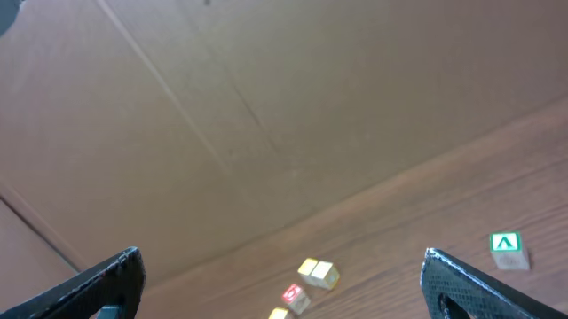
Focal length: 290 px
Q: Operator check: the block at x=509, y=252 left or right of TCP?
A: right
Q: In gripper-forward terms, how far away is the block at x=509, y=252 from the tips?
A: 7.3 inches
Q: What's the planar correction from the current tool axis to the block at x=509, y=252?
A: right by 10.4 inches and down by 6.5 inches
